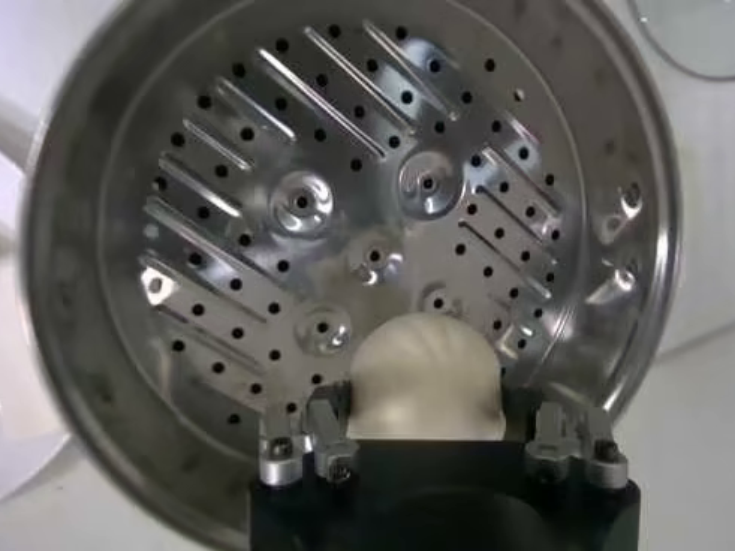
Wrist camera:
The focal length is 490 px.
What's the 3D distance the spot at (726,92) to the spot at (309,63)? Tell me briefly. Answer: Around 19.1 inches, point to point.
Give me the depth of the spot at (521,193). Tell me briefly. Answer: Looks like 11.7 inches.
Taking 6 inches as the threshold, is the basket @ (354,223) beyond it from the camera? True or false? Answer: True
